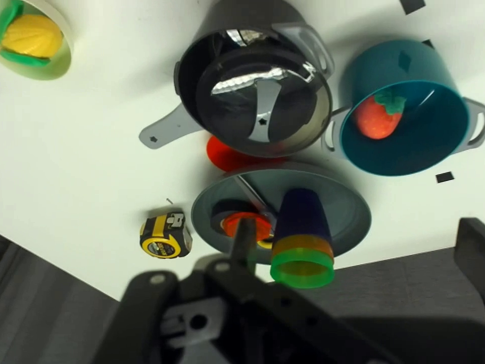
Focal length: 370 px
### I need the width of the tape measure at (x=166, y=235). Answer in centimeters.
7.3 cm, roughly.

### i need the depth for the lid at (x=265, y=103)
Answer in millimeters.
The depth is 300 mm.

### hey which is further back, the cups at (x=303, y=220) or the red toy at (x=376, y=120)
That would be the cups.

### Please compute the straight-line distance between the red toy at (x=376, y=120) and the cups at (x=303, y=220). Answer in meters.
Looks like 0.159 m.

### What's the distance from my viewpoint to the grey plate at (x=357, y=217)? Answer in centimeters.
The grey plate at (x=357, y=217) sits about 52.1 cm away.

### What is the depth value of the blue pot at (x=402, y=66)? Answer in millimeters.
Around 312 mm.

